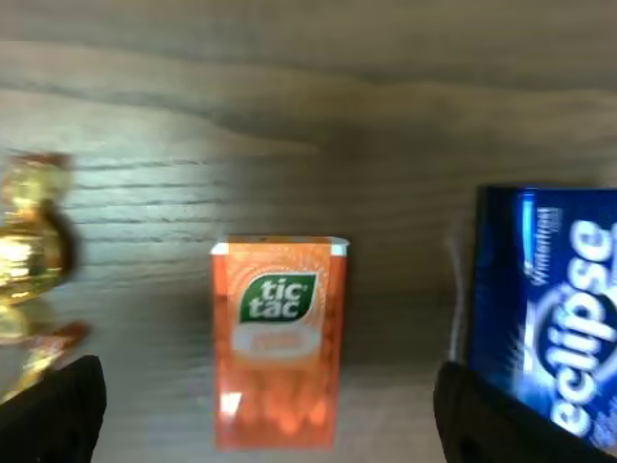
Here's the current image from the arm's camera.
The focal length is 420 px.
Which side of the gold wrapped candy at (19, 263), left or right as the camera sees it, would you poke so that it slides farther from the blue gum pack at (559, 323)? right
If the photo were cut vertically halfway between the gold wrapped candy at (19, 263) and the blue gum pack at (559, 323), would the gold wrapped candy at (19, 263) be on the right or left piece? left
